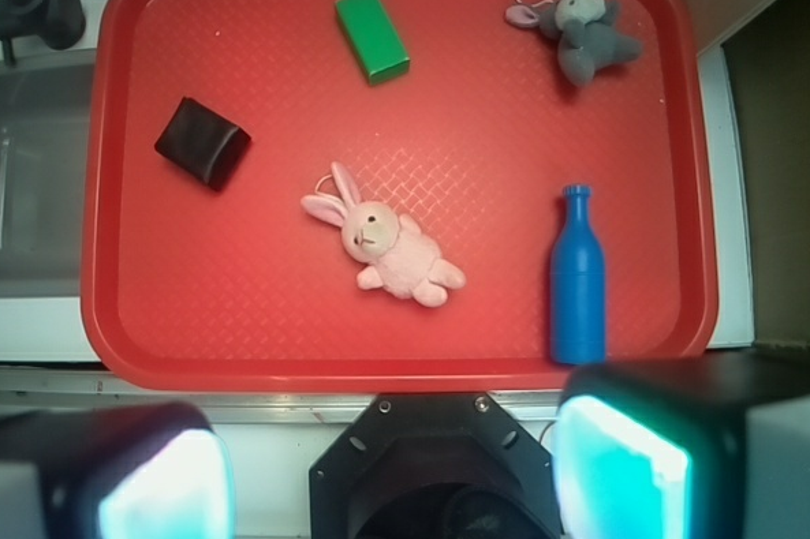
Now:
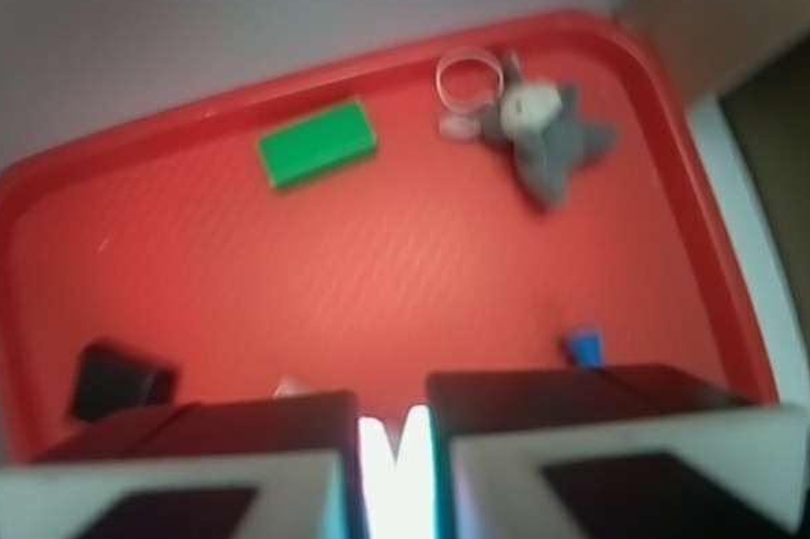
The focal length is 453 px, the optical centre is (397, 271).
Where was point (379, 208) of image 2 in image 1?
[443, 60]
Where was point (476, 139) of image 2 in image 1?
[532, 28]
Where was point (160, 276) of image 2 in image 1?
[257, 66]
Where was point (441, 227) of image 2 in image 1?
[488, 87]
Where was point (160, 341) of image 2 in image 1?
[243, 115]
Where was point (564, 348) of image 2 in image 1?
[560, 205]
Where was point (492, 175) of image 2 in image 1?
[537, 60]
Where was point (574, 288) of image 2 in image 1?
[578, 163]
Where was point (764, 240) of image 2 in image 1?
[737, 176]
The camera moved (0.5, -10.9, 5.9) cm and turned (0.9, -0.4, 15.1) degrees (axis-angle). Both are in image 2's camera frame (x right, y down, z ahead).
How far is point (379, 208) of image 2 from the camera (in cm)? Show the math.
Match in image 1: (443, 60)
Lens distortion: small
With the camera's turn undone = (443, 60) rotated by (-0.9, 0.4, -15.1) degrees = (391, 63)
Shift in y = 63 − 208 = -145 px
Pixels from centre = 63 − 271 = -208 px
Depth = (focal length × move down − pixels from centre × move ahead) / shift = (453 × (-10.9) − (-208) × 5.9) / (-145) = (-4937.7 − (-1227.2)) / (-145) = -3710.5 / (-145) = 25.6 cm
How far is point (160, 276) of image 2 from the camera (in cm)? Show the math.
Match in image 1: (257, 66)
Lens distortion: small
With the camera's turn undone = (257, 66) rotated by (-0.9, 0.4, -15.1) degrees = (214, 118)
Shift in y = 118 − 276 = -158 px
Pixels from centre = 118 − 271 = -153 px
Depth = (focal length × move down − pixels from centre × move ahead) / shift = (453 × (-10.9) − (-153) × 5.9) / (-158) = (-4937.7 − (-902.7)) / (-158) = -4035 / (-158) = 25.5 cm
